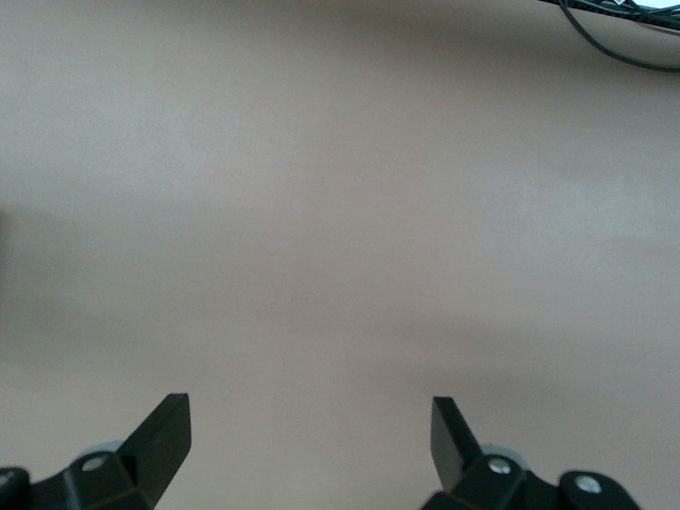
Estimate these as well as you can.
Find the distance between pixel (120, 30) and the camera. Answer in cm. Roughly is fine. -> 54cm
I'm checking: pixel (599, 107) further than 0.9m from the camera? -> no
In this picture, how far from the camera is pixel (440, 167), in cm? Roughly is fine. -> 57cm
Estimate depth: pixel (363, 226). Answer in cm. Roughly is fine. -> 57cm
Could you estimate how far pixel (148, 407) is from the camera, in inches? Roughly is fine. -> 23in
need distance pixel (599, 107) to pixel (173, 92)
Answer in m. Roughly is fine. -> 0.58m
